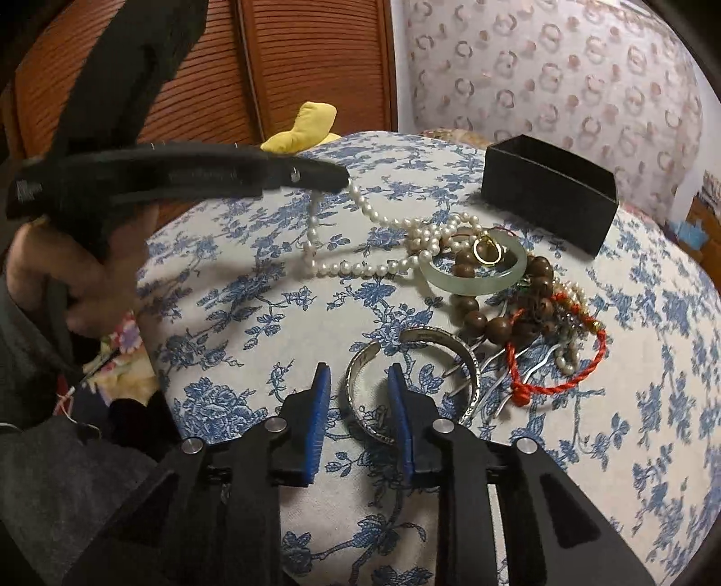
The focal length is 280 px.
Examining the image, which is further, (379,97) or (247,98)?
(379,97)

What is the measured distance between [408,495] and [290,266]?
16.2cm

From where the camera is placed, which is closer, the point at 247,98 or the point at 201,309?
the point at 201,309

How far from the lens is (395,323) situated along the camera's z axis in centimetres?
15.2

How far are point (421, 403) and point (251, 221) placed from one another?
231 millimetres

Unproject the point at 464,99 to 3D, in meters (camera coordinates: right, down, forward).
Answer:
(0.788, -1.526, 1.546)

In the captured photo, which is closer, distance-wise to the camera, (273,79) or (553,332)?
(553,332)

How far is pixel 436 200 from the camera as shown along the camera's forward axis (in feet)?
0.790

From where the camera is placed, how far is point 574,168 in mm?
222

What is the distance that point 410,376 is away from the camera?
0.429 ft

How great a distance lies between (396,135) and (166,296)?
0.430 m

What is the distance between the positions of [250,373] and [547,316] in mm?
157

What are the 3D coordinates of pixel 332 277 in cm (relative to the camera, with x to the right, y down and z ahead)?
(-1.7, -1.8, 18.2)

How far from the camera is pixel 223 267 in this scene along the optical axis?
7.96 inches

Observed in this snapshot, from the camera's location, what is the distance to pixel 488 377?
12.4 cm

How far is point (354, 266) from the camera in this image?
182mm

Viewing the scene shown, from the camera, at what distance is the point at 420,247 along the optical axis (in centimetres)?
17.5
